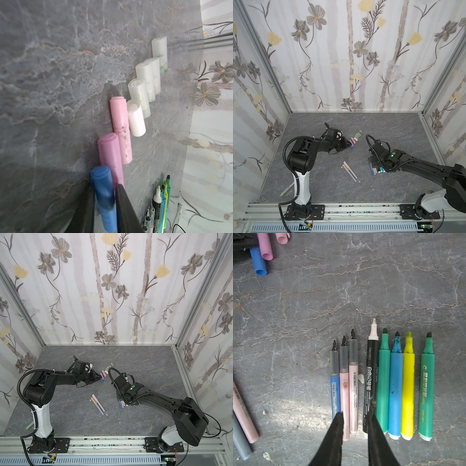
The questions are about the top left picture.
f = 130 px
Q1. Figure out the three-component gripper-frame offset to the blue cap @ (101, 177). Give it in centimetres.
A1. 0.1 cm left / 1.5 cm up / 0.2 cm back

